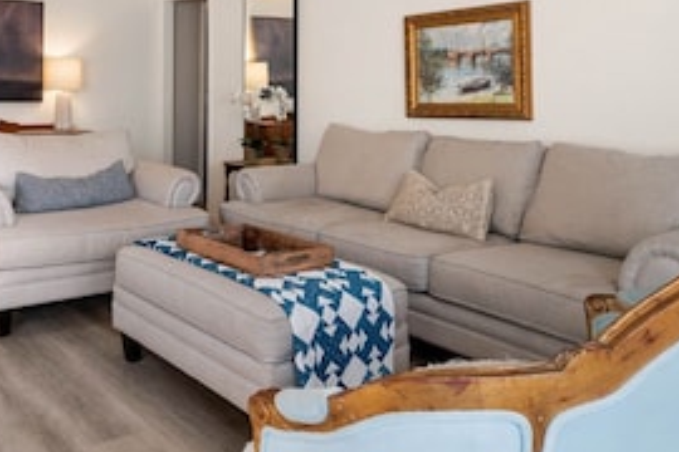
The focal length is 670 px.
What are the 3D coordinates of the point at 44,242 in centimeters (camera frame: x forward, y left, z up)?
(292, 135, -9)

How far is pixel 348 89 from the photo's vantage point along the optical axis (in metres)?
4.64

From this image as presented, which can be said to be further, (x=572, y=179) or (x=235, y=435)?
(x=572, y=179)

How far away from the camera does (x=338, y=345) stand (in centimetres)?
235

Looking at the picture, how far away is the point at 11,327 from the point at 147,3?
4.04 metres

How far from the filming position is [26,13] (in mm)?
5172

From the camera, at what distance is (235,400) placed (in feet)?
7.60

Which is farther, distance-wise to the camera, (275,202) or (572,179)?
(275,202)

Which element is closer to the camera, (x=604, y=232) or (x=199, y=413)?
(x=199, y=413)

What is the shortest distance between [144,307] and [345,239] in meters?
1.07

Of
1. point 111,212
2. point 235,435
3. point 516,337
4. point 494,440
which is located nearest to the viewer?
point 494,440

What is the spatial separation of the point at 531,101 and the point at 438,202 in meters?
0.80

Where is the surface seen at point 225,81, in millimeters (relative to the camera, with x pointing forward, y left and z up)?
(5470, 950, 1200)

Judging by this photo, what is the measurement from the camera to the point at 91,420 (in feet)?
7.82

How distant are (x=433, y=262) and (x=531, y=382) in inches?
90.1

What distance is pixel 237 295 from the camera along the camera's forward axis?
231 centimetres

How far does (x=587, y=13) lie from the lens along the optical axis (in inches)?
142

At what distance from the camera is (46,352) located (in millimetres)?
2888

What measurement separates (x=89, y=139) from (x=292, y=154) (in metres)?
1.69

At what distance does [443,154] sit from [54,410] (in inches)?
94.4

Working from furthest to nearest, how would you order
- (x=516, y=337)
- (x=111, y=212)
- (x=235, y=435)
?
(x=111, y=212), (x=516, y=337), (x=235, y=435)

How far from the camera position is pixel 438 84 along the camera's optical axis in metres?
4.18

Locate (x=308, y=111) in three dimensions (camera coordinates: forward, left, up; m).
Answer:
(4.89, 0.24, 0.83)
